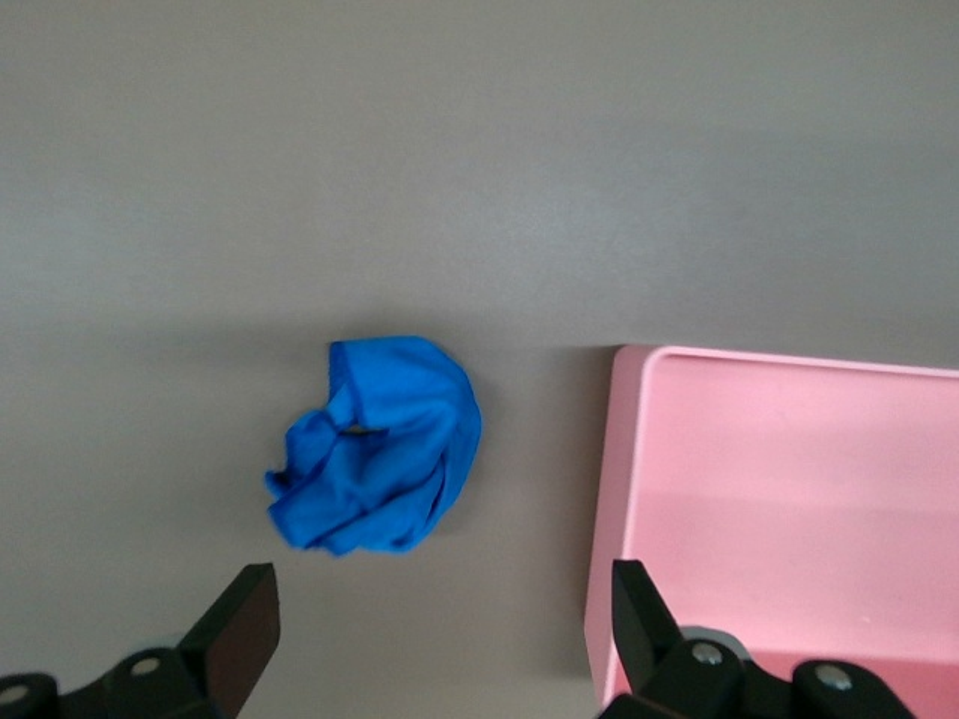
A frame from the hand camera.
**quick check: the pink bin at (779, 495) left or right of the tool tip**
right

**Forward distance along the approach axis, fingertips to the pink bin at (779, 495)? (Unit: centimetres)**
24.4

